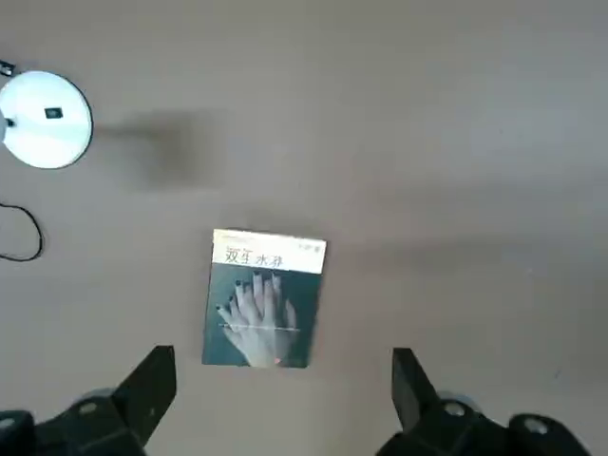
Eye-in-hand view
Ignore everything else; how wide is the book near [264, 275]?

about 168 mm

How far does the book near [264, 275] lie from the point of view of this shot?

about 553 mm

